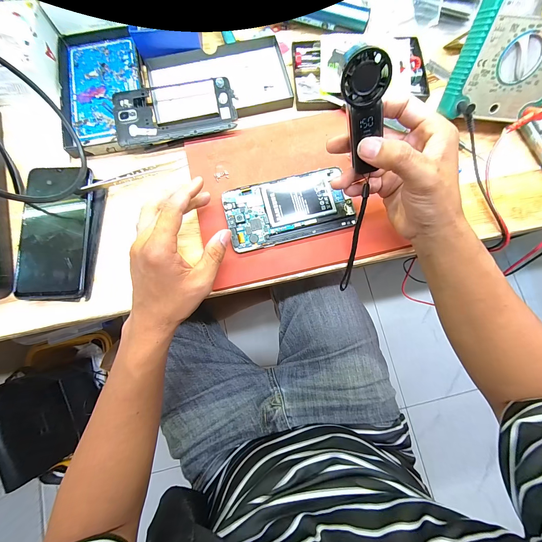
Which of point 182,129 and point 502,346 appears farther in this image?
point 182,129

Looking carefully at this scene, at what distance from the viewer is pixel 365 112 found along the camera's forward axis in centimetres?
19.4

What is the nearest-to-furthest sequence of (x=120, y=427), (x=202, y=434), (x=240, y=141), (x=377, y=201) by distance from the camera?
(x=120, y=427) → (x=377, y=201) → (x=240, y=141) → (x=202, y=434)

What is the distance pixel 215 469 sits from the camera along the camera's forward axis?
1.286 ft

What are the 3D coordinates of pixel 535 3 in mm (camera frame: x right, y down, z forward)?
(264, -267, 249)

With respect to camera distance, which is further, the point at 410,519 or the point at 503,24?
the point at 503,24

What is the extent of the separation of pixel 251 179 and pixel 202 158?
6.7 cm

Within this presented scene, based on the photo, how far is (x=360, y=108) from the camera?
19.4 centimetres

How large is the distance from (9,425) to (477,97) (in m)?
1.16

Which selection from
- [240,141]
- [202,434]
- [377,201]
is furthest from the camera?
[202,434]

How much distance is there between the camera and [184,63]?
0.34 meters

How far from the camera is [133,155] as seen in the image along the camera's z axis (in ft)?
1.04

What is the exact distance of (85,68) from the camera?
1.103ft

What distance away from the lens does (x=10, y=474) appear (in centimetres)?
63.2

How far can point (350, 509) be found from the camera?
0.22 m

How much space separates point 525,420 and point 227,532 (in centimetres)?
30.8

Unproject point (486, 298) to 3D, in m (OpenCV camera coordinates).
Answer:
(0.206, 0.027, 0.239)

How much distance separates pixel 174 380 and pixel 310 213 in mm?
363

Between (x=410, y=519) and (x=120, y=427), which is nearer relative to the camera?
(x=410, y=519)

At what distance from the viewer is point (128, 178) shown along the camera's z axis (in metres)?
0.30

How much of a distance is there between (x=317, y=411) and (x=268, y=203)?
31.1cm

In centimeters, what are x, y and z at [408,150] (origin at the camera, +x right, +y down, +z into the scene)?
(10.3, -9.0, 18.7)

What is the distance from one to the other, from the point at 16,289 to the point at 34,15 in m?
0.33
